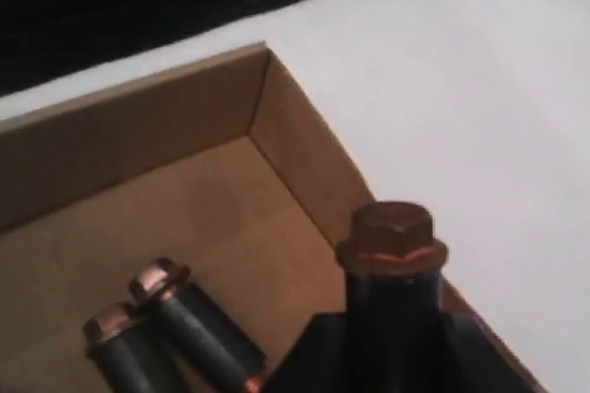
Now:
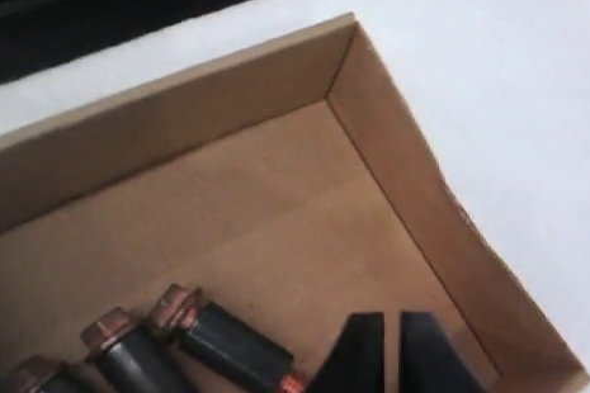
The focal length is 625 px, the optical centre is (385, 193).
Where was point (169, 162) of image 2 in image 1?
[84, 203]
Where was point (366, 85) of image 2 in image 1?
[287, 112]
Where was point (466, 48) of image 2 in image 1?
[388, 85]
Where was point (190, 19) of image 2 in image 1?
[106, 64]
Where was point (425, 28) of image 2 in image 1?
[347, 68]
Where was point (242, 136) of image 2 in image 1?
[163, 174]
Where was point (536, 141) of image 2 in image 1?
[464, 169]
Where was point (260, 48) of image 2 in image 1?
[174, 74]
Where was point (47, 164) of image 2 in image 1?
out of view
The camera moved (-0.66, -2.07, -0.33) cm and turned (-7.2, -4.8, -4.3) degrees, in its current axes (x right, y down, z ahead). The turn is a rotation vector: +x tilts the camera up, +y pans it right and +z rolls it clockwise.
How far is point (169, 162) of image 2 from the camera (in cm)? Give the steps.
In image 1: (84, 203)
Lens distortion: small
Corrected for the turn = (84, 203) rotated by (7.2, 4.8, 4.3) degrees = (147, 105)
Shift in y = 105 − 162 = -57 px
Pixels from centre = 105 − 193 = -88 px
Depth = (focal length × move down − pixels from centre × move ahead) / shift = (625 × (-2.07) − (-88) × (-0.33)) / (-57) = (-1293.75 − 29.04) / (-57) = -1322.79 / (-57) = 23.2 cm
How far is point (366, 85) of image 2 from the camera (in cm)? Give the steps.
In image 1: (287, 112)
Lens distortion: small
Corrected for the turn = (287, 112) rotated by (7.2, 4.8, 4.3) degrees = (348, 26)
Shift in y = 26 − 85 = -59 px
Pixels from centre = 26 − 193 = -167 px
Depth = (focal length × move down − pixels from centre × move ahead) / shift = (625 × (-2.07) − (-167) × (-0.33)) / (-59) = (-1293.75 − 55.11) / (-59) = -1348.86 / (-59) = 22.9 cm
